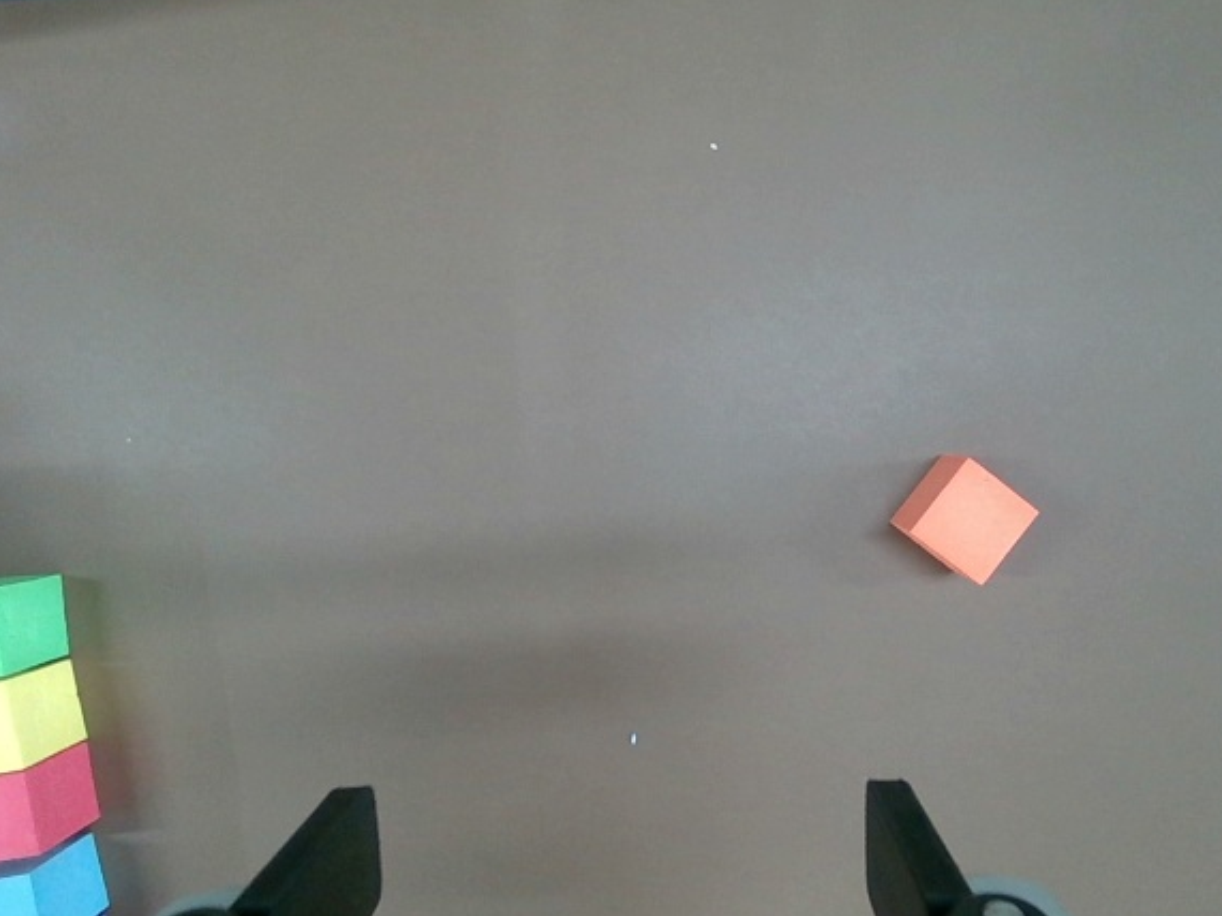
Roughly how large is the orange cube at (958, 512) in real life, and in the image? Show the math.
Actual span ≈ 7.5 cm
Edge pixels: (920, 482), (1009, 552)
Span in pixels = √((1009 - 920)² + (552 - 482)²) = 113 px
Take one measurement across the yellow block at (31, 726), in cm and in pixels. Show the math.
Actual span ≈ 6.2 cm
Edge pixels: (21, 675), (38, 761)
Span in pixels = √((38 - 21)² + (761 - 675)²) = 88 px
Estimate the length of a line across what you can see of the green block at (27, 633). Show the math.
Actual span ≈ 6.3 cm
Edge pixels: (24, 579), (29, 669)
Span in pixels = √((29 - 24)² + (669 - 579)²) = 90 px
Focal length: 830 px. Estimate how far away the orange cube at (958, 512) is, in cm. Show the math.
Depth = focal length · actual span / span in pixels = 830 · 7.5 / 113 = 55.1 cm
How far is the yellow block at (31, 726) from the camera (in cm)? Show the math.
Depth = focal length · actual span / span in pixels = 830 · 6.2 / 88 = 58.5 cm
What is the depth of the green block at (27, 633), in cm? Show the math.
Depth = focal length · actual span / span in pixels = 830 · 6.3 / 90 = 58.1 cm
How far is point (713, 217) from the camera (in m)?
0.58
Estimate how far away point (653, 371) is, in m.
0.59
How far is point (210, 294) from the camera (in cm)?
59.5
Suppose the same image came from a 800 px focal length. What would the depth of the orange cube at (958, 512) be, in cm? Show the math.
Depth = focal length · actual span / span in pixels = 800 · 7.5 / 113 = 53.1 cm
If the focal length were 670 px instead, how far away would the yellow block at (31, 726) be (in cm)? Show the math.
Depth = focal length · actual span / span in pixels = 670 · 6.2 / 88 = 47.2 cm
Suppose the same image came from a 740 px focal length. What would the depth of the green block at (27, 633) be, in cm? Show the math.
Depth = focal length · actual span / span in pixels = 740 · 6.3 / 90 = 51.8 cm
